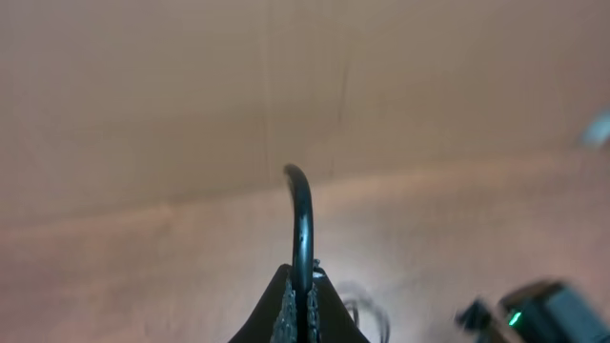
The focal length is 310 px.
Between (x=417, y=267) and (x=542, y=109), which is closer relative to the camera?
(x=417, y=267)

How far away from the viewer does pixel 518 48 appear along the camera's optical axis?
1.785ft

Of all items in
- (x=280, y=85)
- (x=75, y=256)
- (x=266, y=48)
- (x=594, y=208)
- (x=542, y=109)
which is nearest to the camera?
(x=266, y=48)

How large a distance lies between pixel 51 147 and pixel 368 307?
2.054 ft

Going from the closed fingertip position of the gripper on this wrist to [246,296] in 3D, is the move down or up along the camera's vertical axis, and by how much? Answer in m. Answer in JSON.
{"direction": "down", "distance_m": 0.200}

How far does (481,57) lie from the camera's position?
0.54 meters

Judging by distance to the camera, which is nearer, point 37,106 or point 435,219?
point 37,106

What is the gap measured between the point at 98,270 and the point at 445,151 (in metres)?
0.79

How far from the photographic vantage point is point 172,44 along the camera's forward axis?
430 mm

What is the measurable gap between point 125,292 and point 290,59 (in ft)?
1.70

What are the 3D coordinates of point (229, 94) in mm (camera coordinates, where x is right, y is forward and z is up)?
(-126, 507, 126)

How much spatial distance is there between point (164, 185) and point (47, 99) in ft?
0.80

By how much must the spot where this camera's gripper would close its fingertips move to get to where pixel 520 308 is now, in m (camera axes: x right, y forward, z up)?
(0.215, 0.210, -0.102)

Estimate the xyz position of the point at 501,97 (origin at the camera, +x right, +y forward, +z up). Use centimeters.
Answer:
(40.3, 63.2, 15.3)

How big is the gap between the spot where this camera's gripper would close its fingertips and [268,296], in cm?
2.4

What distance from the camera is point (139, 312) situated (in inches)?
21.80

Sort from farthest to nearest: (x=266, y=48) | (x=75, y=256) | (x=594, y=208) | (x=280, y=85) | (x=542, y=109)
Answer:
(x=594, y=208) > (x=542, y=109) > (x=75, y=256) > (x=280, y=85) > (x=266, y=48)

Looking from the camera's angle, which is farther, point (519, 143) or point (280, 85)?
point (519, 143)

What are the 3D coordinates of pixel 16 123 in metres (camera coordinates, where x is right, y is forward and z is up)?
(-0.459, 0.486, 0.077)

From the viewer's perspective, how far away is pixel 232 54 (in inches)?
17.94

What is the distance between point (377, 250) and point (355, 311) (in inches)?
5.35

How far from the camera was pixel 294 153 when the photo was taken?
64.0 cm

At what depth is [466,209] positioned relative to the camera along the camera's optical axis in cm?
71.9

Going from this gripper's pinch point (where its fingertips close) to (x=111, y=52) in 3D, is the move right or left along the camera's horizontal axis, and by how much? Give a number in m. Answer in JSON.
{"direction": "left", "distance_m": 0.269}

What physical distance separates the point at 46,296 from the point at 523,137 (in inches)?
42.28

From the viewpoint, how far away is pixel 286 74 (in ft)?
1.63

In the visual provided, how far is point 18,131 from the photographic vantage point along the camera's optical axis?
0.49m
